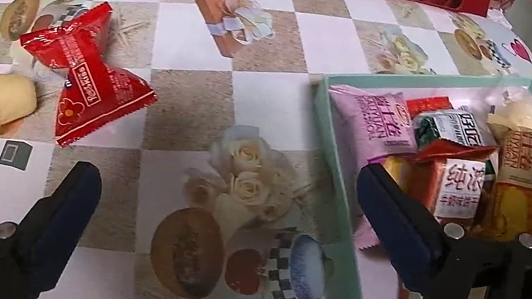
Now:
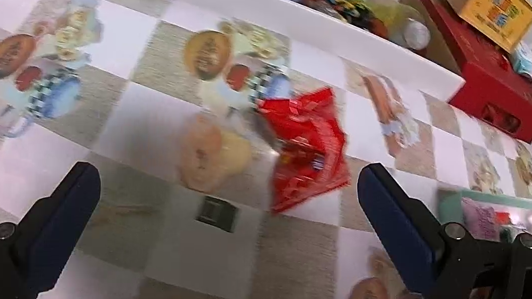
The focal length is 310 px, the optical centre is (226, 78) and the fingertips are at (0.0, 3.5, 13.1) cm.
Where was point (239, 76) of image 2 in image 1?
[43, 25]
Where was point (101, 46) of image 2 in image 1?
out of view
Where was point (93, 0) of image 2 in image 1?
out of view
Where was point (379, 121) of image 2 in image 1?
[207, 22]
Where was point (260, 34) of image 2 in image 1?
out of view
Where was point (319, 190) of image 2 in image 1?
[110, 113]
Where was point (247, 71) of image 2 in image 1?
[51, 19]
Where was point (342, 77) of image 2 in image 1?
out of view
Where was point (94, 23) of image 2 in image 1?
out of view
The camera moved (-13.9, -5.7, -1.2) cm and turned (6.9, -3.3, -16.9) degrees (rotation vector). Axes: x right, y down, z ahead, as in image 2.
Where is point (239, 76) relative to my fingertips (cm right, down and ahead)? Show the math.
Same point in image 1: (43, 25)
Lens distortion: too large to triangulate
Depth by eye ≈ 26.0 cm
Right of the camera = (x - centre x) · depth / focal length = (239 - 226) · 26.0 / 310 = 1.1 cm
Down from the camera = (y - centre y) · depth / focal length = (76 - 78) · 26.0 / 310 = -0.2 cm
Offset = (right, down, depth) - fingertips = (1.1, -0.2, 26.0) - (0.0, 3.5, 13.1) = (1.1, -3.7, 12.9) cm
If I closed now, would that point be between the fingertips? no
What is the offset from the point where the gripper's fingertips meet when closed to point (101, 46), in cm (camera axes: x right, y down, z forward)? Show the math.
Same point in image 1: out of view, so can't triangulate
Depth by eye ≈ 24.5 cm
Right of the camera ≈ -10.5 cm
Down from the camera ≈ -2.6 cm
Offset = (right, down, depth) - fingertips = (-10.5, -2.6, 24.5) - (0.0, 3.5, 13.1) = (-10.5, -6.1, 11.4) cm
If I closed now, would that point be between the fingertips? no
